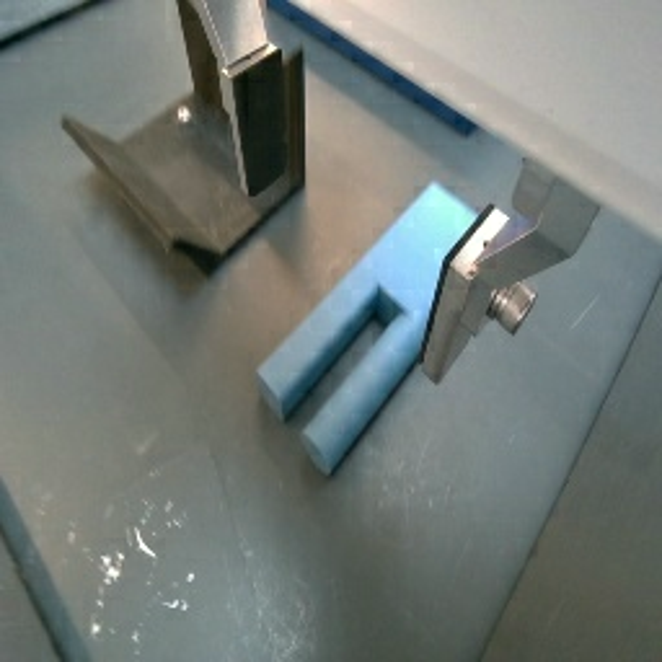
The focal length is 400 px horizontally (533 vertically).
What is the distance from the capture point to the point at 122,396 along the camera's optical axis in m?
0.22

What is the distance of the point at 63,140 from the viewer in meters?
0.30

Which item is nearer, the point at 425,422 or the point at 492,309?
the point at 492,309

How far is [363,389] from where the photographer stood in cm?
19.8

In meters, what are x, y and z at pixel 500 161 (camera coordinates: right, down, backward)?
(0.133, -0.096, -0.301)

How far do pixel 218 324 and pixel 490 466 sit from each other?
0.16 meters

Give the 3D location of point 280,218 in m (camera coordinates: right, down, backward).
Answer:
(-0.029, -0.057, -0.273)

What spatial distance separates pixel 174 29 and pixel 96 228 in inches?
7.63

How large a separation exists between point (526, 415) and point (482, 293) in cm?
13.2

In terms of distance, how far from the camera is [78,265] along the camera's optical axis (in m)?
0.25

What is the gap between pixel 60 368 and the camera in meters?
0.22

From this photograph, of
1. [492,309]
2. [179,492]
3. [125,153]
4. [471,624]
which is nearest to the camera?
[492,309]

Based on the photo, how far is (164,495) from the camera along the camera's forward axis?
194 mm

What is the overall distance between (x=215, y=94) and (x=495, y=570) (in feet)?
0.97

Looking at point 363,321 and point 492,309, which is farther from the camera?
point 363,321

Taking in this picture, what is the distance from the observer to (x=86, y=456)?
201 millimetres

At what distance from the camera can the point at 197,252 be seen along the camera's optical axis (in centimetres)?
25.9

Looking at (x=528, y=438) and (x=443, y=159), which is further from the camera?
(x=443, y=159)

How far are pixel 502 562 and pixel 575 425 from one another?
73mm

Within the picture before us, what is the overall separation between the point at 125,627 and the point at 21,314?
0.508ft

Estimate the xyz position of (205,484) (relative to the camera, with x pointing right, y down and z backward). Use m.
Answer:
(-0.057, 0.056, -0.196)

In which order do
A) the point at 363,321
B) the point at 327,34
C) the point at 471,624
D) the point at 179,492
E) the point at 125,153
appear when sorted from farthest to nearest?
1. the point at 327,34
2. the point at 125,153
3. the point at 363,321
4. the point at 179,492
5. the point at 471,624

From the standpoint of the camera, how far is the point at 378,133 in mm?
314
